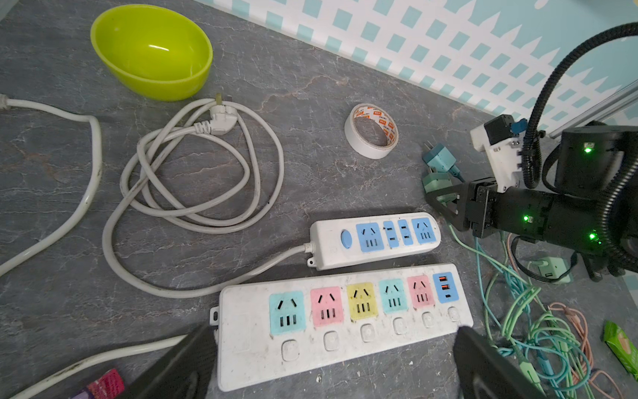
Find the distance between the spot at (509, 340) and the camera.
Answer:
About 13.8 inches
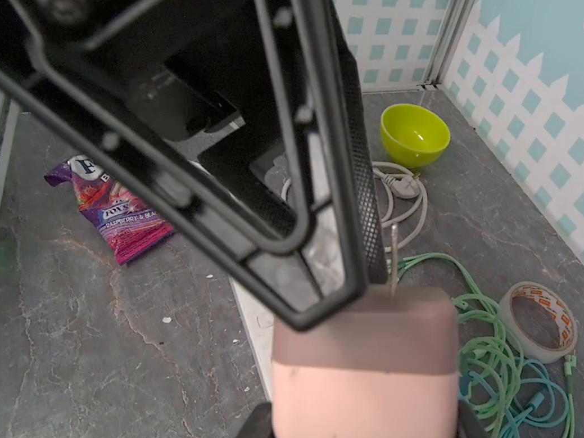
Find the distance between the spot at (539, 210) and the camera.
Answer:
About 21.7 inches
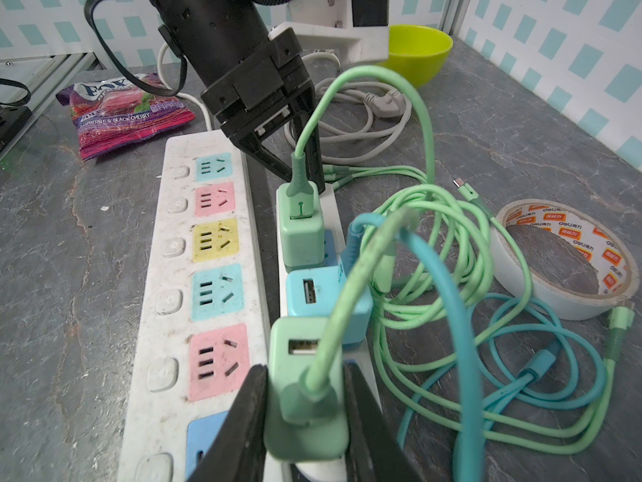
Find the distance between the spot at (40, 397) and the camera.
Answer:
About 6.5 inches
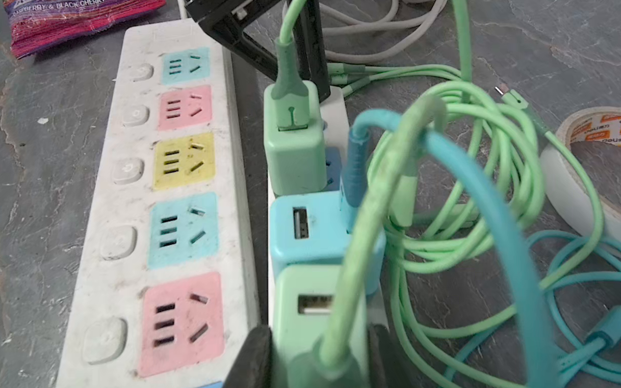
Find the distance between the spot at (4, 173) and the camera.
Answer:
About 9.4 inches
